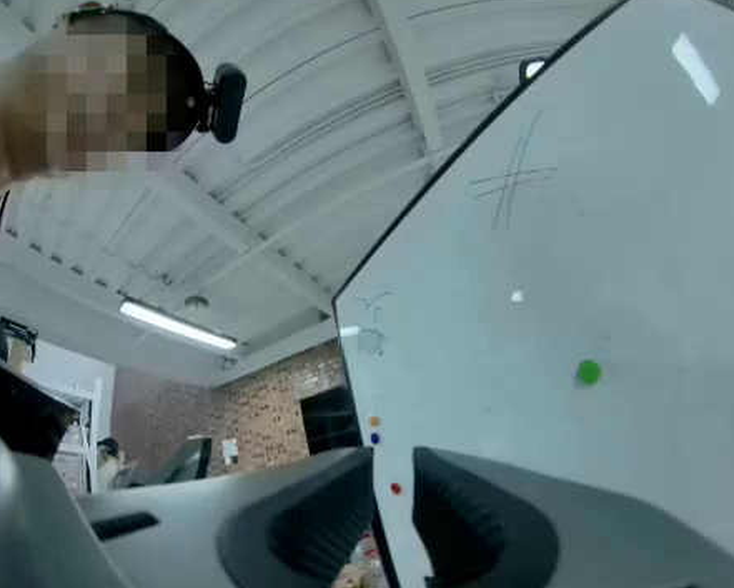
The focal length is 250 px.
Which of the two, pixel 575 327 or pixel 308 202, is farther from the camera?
pixel 308 202

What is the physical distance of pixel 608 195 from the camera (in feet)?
0.788

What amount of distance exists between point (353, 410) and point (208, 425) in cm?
391.6

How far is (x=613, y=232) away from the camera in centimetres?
23.3

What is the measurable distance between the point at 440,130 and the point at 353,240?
3.828 ft

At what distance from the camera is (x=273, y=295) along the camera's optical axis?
8.716 feet

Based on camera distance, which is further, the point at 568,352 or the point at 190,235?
the point at 190,235

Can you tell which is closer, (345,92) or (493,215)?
(493,215)

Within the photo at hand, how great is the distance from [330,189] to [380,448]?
1.722 meters

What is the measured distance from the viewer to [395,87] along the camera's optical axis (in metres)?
1.279

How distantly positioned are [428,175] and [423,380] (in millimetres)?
1760

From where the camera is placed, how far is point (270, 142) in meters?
1.439

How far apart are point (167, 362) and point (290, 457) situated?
2.135 metres

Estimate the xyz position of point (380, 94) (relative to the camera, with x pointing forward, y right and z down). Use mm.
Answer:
(1304, 50, -1185)

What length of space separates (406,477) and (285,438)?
272.6 cm

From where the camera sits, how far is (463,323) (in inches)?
16.10

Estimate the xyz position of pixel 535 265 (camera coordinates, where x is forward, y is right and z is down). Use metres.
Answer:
(0.320, 0.243, -0.046)

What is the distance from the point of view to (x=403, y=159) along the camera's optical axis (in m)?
1.676

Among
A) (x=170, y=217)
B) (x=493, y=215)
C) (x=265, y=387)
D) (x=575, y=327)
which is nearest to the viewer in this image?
(x=575, y=327)

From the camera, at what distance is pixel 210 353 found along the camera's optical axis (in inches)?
137.89

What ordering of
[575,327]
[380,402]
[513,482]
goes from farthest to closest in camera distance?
[380,402]
[575,327]
[513,482]

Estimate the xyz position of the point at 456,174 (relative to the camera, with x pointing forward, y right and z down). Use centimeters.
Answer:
(47.5, 17.8, -24.9)

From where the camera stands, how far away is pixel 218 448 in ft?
9.918
